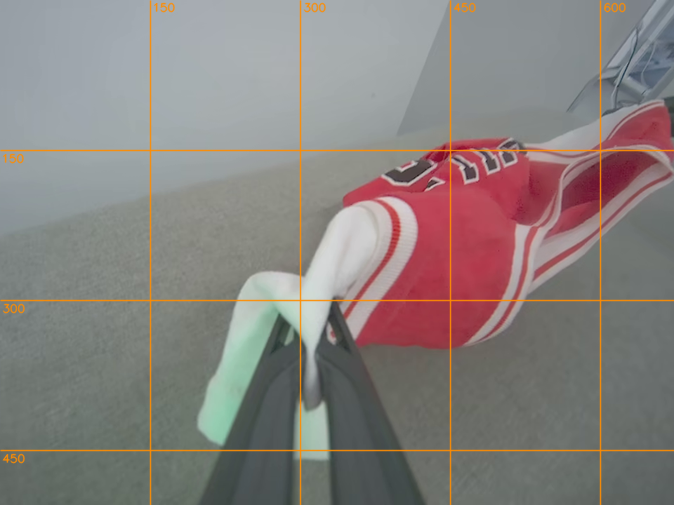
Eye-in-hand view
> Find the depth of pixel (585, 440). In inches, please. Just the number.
8.7
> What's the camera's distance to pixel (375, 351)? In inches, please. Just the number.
8.8
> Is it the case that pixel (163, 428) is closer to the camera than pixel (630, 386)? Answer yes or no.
yes
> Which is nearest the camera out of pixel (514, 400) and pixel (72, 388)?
pixel (72, 388)
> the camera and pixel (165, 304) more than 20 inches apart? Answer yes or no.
no
